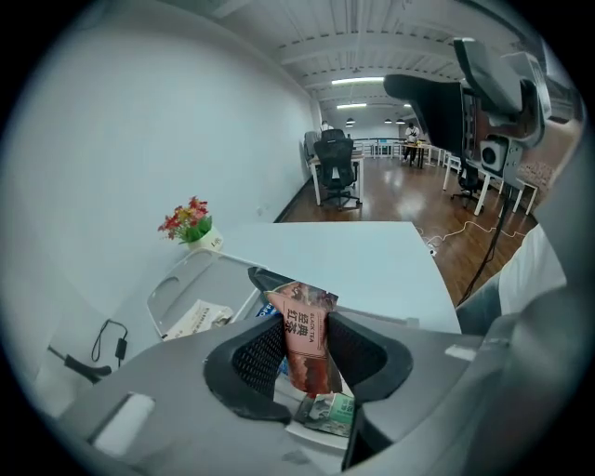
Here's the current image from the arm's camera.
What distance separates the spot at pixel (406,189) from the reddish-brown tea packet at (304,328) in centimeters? 329
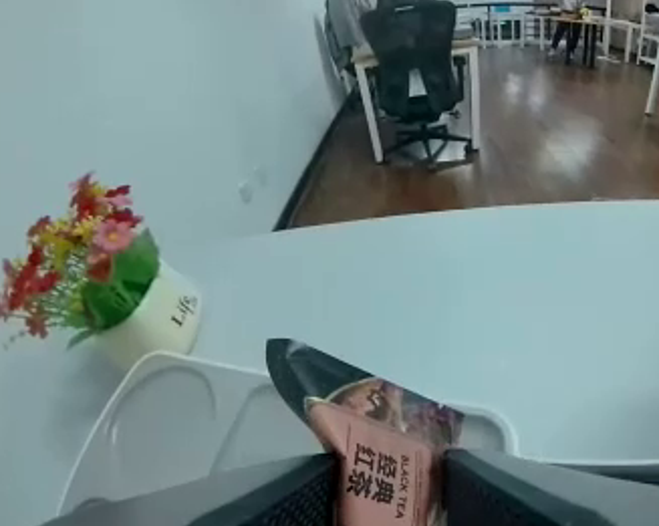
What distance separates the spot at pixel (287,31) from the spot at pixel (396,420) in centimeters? 264
